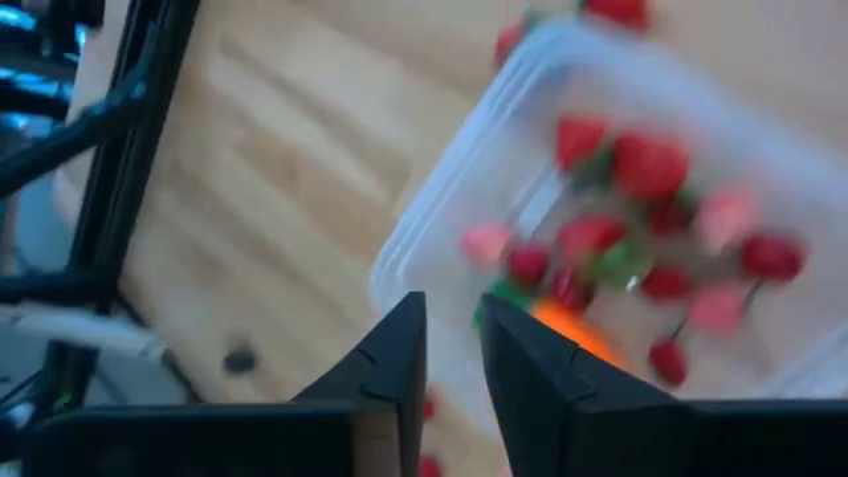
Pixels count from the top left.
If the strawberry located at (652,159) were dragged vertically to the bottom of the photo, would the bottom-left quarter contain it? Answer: no
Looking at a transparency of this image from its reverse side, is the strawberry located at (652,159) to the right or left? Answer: left
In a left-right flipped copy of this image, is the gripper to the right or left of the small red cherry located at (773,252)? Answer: right
